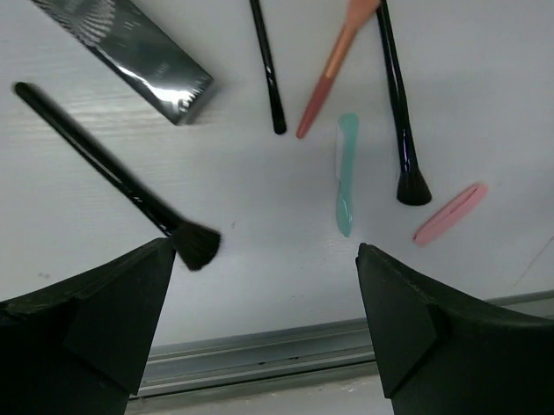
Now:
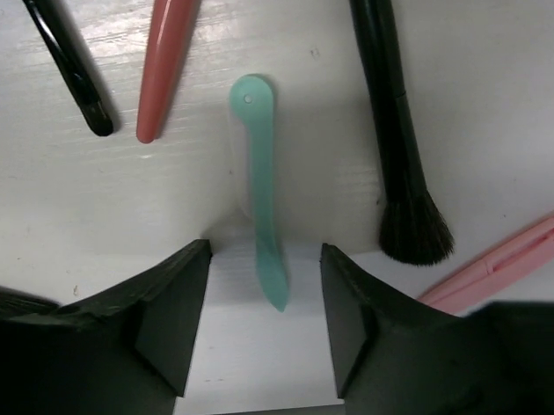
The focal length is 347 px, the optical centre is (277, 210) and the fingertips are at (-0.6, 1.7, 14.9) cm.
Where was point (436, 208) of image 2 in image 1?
[423, 179]
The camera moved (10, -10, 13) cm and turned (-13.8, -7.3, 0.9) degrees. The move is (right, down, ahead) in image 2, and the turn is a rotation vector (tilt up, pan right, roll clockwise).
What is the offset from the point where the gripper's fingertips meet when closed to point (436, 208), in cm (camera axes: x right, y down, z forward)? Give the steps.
Same point in image 1: (423, 179)
Lens distortion: small
With the camera's turn undone = (423, 179) rotated by (13.8, 7.3, -0.9) degrees = (487, 83)
Disparity in y = 83 - 208 = -125 px
Pixels from centre = 83 - 210 = -127 px
Depth = (focal length * move down - pixels from centre * move ahead) / disparity = (347 * (-10) - (-127) * 13) / (-125) = (-3470 - (-1651)) / (-125) = -1819 / (-125) = 14.6 cm
Right of the camera = (x - centre x) * depth / focal length = (436 - 277) * 14.6 / 347 = 6.7 cm
Down from the camera = (y - centre y) * depth / focal length = (208 - 210) * 14.6 / 347 = -0.1 cm
From the fingertips = (right, down, depth) - fingertips = (6.7, -0.1, 14.6) - (-0.6, 1.7, 14.9) = (7.3, -1.8, -0.3) cm
If I closed now, would that point be between the fingertips? no
